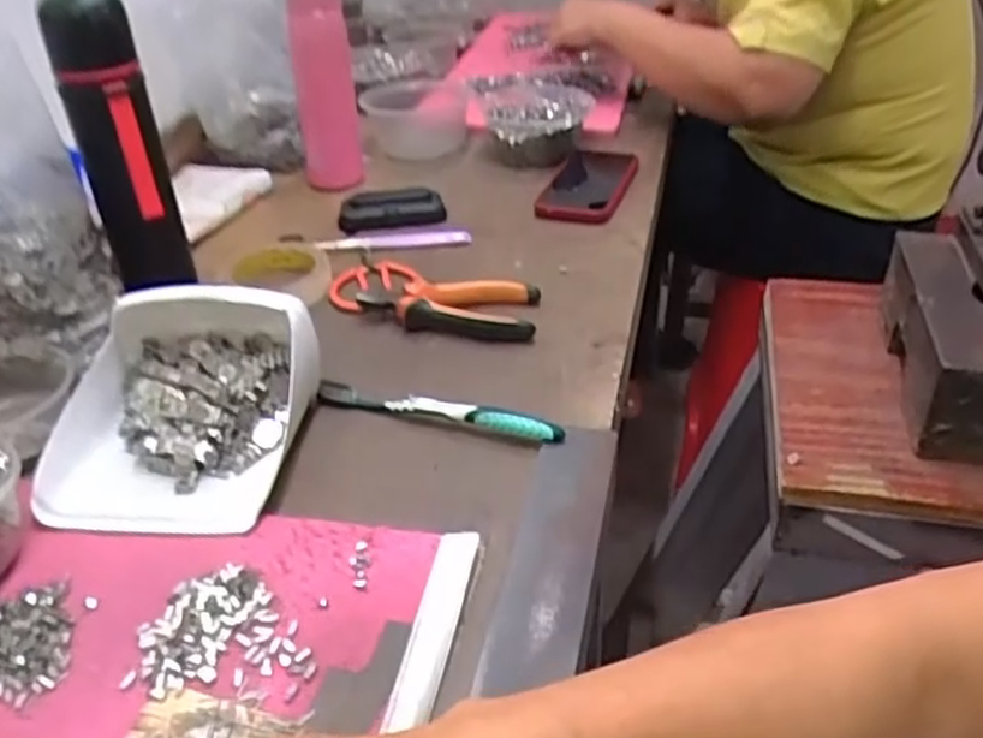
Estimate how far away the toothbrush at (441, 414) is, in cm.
61.2
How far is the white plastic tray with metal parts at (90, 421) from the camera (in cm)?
57.3
